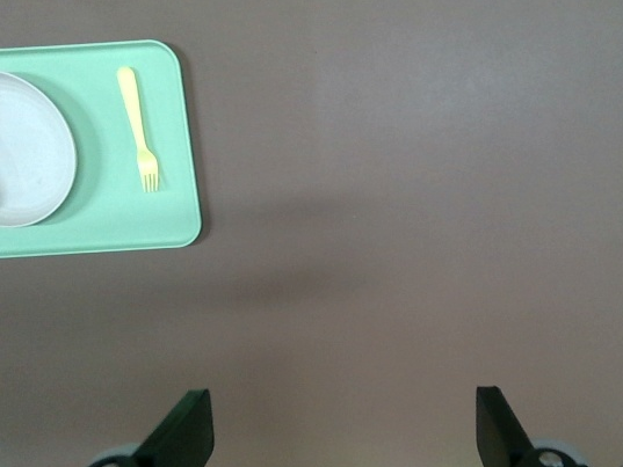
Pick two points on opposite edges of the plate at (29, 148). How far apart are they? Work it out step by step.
Actual span ≈ 17.2 cm
Edges: (38, 88), (38, 221)
Apparent span = 221 - 88 = 133 px
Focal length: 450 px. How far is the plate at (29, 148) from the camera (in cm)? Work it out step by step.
Distance from the camera = focal length × actual span / apparent span = 450 × 17.2 / 133 = 58.2 cm
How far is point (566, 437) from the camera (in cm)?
66.9
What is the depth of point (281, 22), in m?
0.554
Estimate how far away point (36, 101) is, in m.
0.569
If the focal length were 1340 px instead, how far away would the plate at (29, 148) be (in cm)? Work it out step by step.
Distance from the camera = focal length × actual span / apparent span = 1340 × 17.2 / 133 = 173.3 cm
